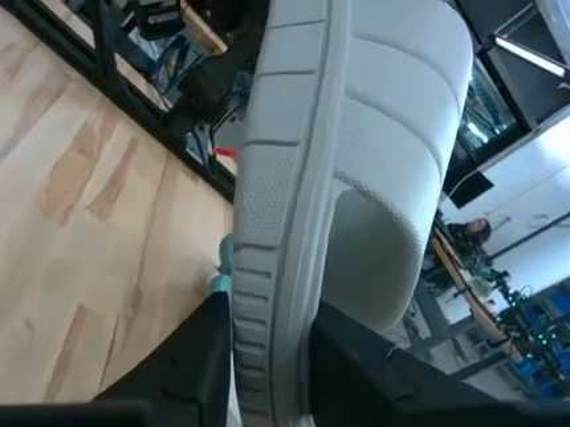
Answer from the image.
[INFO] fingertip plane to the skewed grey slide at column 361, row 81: 1 centimeter
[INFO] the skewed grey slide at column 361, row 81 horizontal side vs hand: right
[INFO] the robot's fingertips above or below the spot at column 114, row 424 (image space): above
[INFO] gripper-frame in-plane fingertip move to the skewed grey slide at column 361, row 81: right by 0.8 inches and up by 2.1 inches
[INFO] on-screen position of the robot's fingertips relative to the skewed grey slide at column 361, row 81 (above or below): below
